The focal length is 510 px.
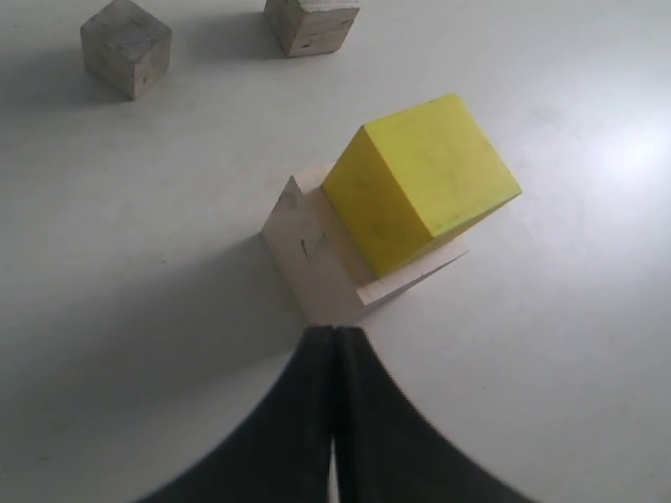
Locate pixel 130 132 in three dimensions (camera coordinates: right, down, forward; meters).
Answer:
(-0.134, -0.063, 0.343)

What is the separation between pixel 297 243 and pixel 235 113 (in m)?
0.129

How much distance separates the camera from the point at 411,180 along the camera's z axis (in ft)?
0.744

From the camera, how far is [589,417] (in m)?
0.373

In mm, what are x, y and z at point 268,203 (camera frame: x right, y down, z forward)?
(-45, -17, 356)

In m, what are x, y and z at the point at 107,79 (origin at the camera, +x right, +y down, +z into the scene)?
(-0.151, -0.099, 0.347)

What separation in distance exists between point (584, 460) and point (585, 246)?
171 mm

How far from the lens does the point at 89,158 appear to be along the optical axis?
1.069ft

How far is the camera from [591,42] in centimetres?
57.1

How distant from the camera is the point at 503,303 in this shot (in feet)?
1.273

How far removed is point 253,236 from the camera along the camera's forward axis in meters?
0.342

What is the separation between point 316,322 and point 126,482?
0.428ft

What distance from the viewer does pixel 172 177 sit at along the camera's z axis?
0.340 meters

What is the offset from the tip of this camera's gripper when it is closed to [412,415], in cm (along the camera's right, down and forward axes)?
(1.1, -0.3, -3.9)

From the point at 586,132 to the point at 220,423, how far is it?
426 millimetres

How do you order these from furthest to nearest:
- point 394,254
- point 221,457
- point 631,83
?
point 631,83, point 394,254, point 221,457

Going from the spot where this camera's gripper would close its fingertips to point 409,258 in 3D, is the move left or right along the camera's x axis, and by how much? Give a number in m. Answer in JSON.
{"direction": "right", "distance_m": 0.034}

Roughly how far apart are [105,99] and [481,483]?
0.351 m

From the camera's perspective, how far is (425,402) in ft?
1.098

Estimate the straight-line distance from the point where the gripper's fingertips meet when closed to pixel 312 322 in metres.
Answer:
0.209

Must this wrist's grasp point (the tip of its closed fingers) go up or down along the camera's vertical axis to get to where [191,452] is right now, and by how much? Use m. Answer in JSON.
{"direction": "down", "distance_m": 0.088}

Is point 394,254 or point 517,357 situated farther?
point 517,357

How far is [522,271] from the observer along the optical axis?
1.334 feet

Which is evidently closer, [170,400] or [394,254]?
[394,254]

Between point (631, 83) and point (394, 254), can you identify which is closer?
point (394, 254)

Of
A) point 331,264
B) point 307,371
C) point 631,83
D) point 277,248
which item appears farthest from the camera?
point 631,83

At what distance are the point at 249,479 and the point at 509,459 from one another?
1.070ft
